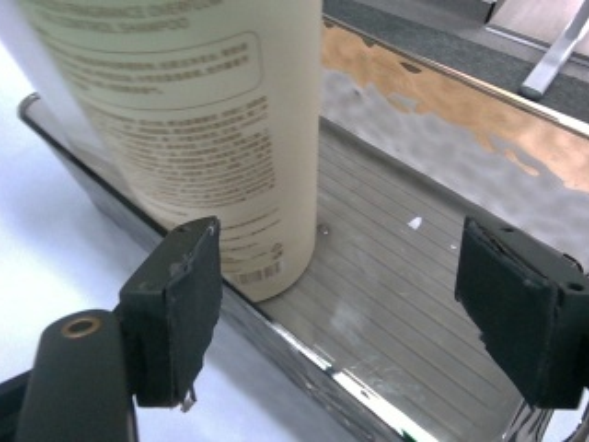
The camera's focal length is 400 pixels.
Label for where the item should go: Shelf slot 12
Say which is nearer to the lens: the surface at [166, 402] or the tray floor at [394, 240]. Answer: surface at [166, 402]
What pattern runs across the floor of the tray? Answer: Parallel straight lines
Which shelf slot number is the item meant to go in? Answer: Shelf slot 12
Compare the depth of the labelled bottle at [199, 118] and the surface at [470, 404]. Which is farther? Answer: surface at [470, 404]
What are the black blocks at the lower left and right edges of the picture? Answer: Gripper fingers
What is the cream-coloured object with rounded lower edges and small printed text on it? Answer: It is a shampoo bottle.
